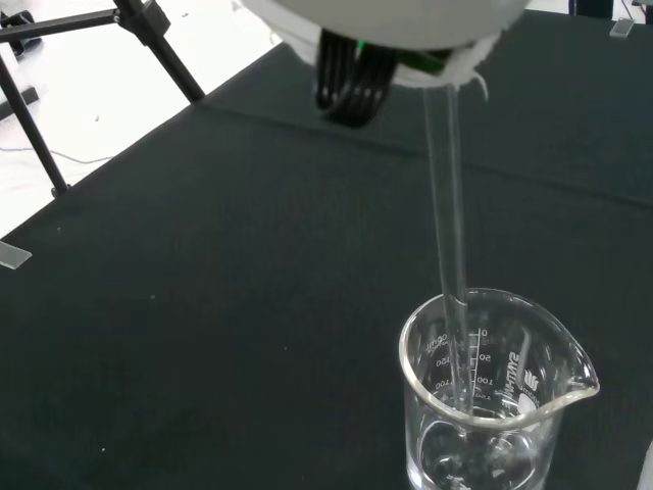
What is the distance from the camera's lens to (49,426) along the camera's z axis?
358mm

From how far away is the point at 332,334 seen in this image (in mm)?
389

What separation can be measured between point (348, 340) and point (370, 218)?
0.120 meters

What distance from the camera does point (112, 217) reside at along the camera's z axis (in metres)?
0.505

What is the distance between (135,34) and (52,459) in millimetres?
445

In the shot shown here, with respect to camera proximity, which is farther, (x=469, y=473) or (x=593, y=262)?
(x=593, y=262)

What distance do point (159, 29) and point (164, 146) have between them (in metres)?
0.141

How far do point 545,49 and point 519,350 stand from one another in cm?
48.5

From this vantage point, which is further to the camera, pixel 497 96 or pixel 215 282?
pixel 497 96

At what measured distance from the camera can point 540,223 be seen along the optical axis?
45.2cm

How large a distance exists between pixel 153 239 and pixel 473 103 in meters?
0.321

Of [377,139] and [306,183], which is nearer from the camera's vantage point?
[306,183]

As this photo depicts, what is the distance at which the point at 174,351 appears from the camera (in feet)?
1.283

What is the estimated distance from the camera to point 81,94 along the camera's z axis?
98.41 inches

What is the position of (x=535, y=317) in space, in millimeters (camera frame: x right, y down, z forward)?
(85, 30, 259)

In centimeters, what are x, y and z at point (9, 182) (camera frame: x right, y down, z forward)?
(-103.9, -20.8, 204.6)

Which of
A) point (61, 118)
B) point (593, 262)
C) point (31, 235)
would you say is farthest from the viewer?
point (61, 118)

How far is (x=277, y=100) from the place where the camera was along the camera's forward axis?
0.632 m

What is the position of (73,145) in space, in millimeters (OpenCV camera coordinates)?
(-894, -353, 2201)

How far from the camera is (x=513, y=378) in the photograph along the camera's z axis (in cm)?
28.8

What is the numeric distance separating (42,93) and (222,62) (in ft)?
2.466

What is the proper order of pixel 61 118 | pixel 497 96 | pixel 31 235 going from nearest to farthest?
pixel 31 235 → pixel 497 96 → pixel 61 118

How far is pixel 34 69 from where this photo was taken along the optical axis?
2.722 metres
